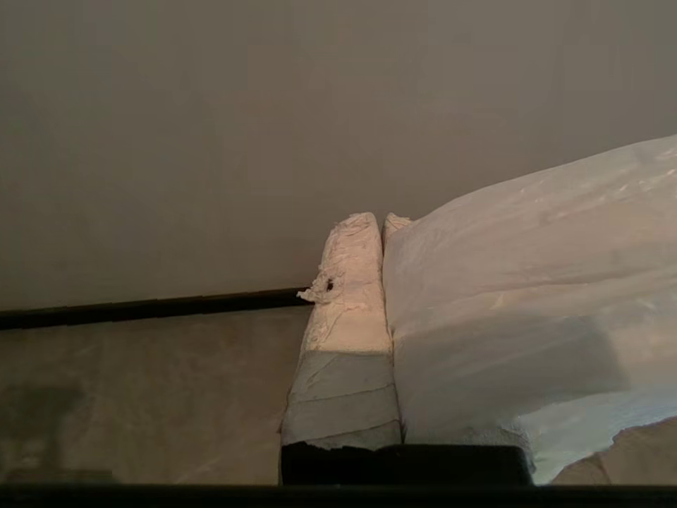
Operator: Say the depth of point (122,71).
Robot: about 60.5 centimeters
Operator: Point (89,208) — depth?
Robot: about 75.7 centimeters
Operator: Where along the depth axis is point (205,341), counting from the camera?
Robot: about 90.5 centimeters
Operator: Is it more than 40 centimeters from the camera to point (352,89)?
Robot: yes
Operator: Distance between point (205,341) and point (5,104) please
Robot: about 50.9 centimeters
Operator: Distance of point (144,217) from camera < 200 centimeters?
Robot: yes
